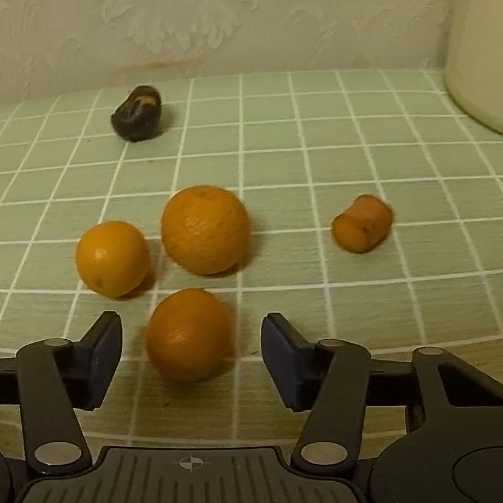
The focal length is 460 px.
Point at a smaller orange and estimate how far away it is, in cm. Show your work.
Location: (112, 258)
Edges: (96, 225), (130, 292)
Apparent span = sqrt((130 - 96)^2 + (292 - 225)^2) = 75 px
Actual span: about 3.3 cm
Distance = focal length * actual span / apparent span = 460 * 3.3 / 75 = 20.2 cm
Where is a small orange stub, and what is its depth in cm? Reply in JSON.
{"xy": [365, 222], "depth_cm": 19.0}
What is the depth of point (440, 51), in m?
0.34
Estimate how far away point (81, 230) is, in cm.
24.2
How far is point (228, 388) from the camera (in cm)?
16.2
